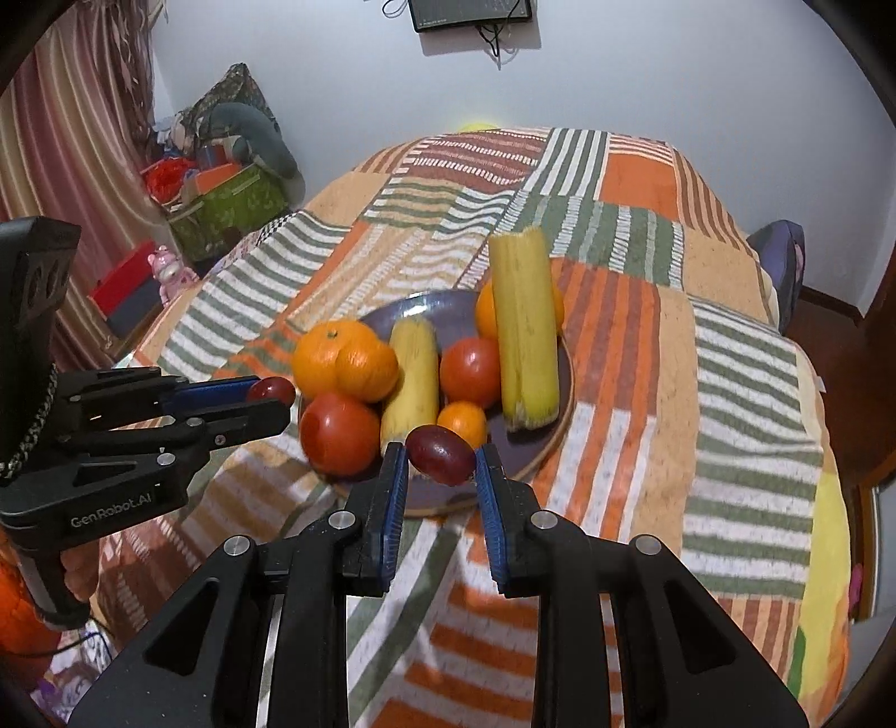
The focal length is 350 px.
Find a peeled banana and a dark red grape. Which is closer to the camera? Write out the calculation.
Peeled banana: at (521, 266), depth ≈ 17.0 cm
Dark red grape: at (440, 453), depth ≈ 11.8 cm
Compare the depths: 11.8 < 17.0
Answer: dark red grape
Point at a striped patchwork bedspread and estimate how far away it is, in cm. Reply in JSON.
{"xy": [695, 441], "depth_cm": 17.4}
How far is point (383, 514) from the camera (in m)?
0.082
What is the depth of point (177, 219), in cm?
113.5
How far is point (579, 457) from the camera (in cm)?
18.8
